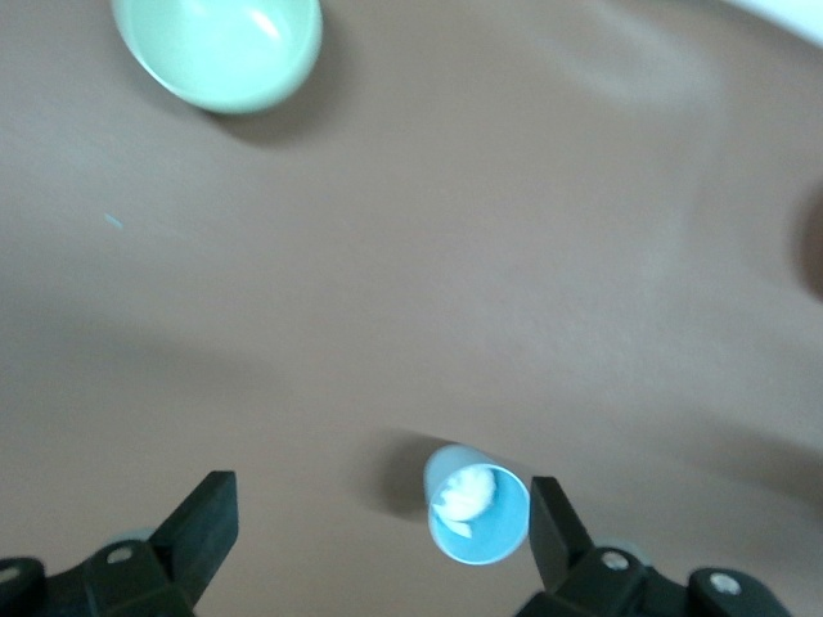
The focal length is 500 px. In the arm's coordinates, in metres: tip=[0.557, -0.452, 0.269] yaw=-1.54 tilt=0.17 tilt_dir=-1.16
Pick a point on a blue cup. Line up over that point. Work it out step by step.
Blue cup: pixel (502, 526)
Spot straight below the gripper: (355, 379)
Offset right in the image ≈ 0.110 m
Offset up in the image ≈ -0.112 m
Image right, in the arm's axes = (cos(yaw), sin(yaw)) = (cos(-1.54), sin(-1.54)) = (0.031, -1.000)
Image up, in the arm's axes = (-sin(yaw), cos(yaw)) = (1.000, 0.031)
Move = offset right * image right + offset up * image up = 0.110 * (0.031, -1.000) + (-0.112) * (1.000, 0.031) = (-0.109, -0.113) m
New position = tip + move = (0.557, -0.452) + (-0.109, -0.113) = (0.448, -0.565) m
Length of the move = sqrt((-0.109)^2 + (-0.113)^2) = 0.157 m
Lined up already (within 0.02 m)? 0.157 >= 0.02, so no
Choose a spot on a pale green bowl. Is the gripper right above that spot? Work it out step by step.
Pale green bowl: pixel (233, 57)
Spot straight below the gripper: (355, 379)
Offset right in the image ≈ -0.090 m
Offset up in the image ≈ 0.262 m
Image right, in the arm's axes = (cos(yaw), sin(yaw)) = (cos(-1.54), sin(-1.54)) = (0.031, -1.000)
Image up, in the arm's axes = (-sin(yaw), cos(yaw)) = (1.000, 0.031)
Move = offset right * image right + offset up * image up = -0.090 * (0.031, -1.000) + 0.262 * (1.000, 0.031) = (0.259, 0.098) m
New position = tip + move = (0.557, -0.452) + (0.259, 0.098) = (0.816, -0.354) m
Length of the move = sqrt(0.259^2 + 0.098^2) = 0.277 m
Lined up (within 0.02 m)? 0.277 >= 0.02, so no
